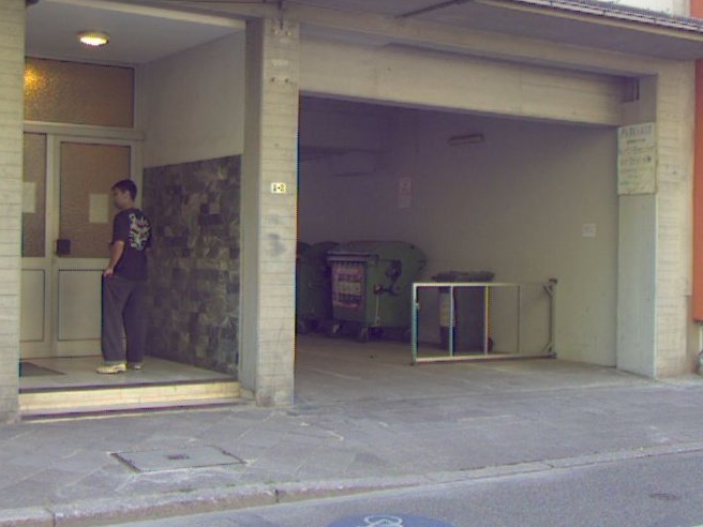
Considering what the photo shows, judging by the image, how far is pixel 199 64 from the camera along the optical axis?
1015cm

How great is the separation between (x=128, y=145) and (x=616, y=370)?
5.98m

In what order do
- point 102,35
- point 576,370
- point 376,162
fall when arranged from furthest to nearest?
point 376,162, point 576,370, point 102,35

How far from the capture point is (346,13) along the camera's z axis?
9901mm

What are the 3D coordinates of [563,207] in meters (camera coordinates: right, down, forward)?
(2.65, -0.69, 13.68)

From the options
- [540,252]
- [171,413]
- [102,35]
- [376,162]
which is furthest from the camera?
[376,162]

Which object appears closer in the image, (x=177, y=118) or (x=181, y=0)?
(x=181, y=0)

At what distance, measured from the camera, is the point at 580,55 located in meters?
11.7

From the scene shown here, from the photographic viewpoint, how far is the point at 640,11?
1080cm

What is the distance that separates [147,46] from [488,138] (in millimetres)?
5639

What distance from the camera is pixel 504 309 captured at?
14622 millimetres

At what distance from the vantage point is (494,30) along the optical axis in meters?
11.0

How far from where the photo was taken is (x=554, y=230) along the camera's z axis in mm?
13870

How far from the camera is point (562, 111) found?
12.4 meters

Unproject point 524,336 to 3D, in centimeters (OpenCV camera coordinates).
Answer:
(225, 93, 1427)

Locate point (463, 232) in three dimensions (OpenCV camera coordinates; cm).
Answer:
(157, -42, 1528)

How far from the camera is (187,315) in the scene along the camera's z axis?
1033cm

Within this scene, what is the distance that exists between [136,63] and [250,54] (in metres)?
2.38

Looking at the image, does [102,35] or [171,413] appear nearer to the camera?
[171,413]

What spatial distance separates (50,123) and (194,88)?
168 cm

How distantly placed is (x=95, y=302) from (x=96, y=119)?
2.35 meters

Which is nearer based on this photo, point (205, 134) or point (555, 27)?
point (205, 134)

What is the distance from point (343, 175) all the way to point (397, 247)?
260 centimetres
